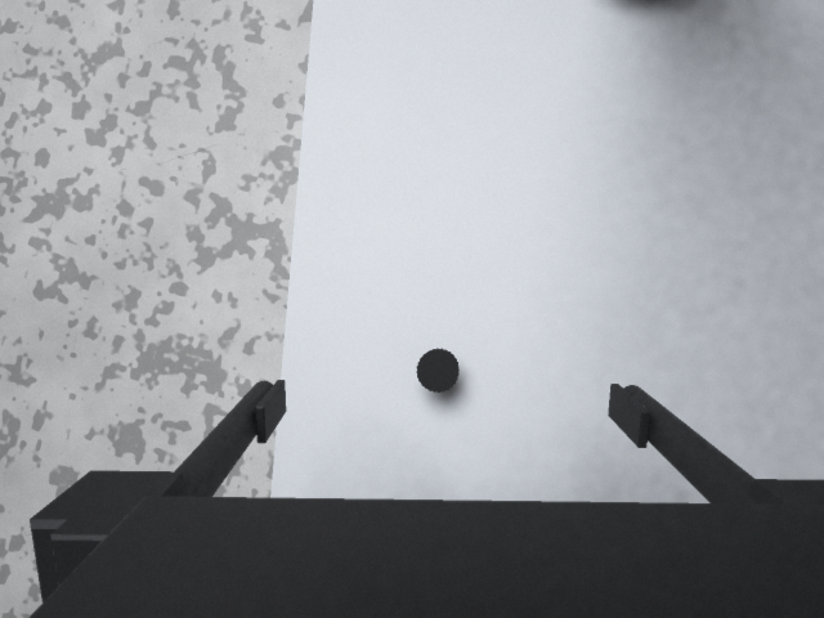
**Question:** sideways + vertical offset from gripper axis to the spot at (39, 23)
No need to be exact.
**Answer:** Left 21 centimetres, then up 16 centimetres.

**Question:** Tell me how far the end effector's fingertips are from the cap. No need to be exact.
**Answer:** 7 centimetres.

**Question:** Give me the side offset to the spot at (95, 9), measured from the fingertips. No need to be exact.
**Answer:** Left 18 centimetres.

